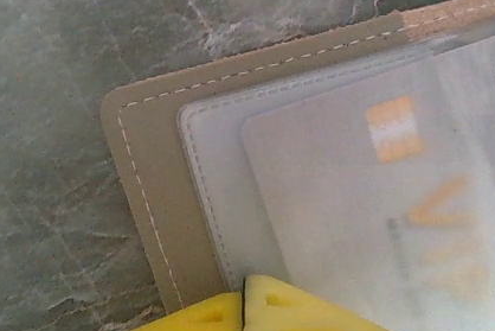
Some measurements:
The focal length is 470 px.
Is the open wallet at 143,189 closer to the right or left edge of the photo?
Left.
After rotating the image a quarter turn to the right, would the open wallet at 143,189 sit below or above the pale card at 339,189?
Above.
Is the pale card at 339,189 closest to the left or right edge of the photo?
Right.
